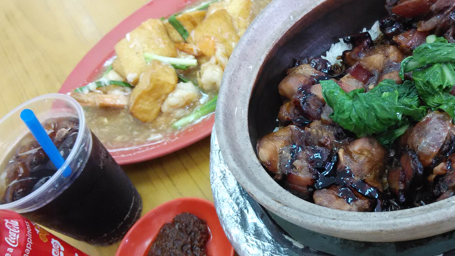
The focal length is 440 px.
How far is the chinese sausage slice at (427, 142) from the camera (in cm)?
21.5
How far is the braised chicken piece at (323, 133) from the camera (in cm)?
24.3
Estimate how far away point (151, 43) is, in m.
0.424
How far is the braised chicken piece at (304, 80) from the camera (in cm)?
26.3
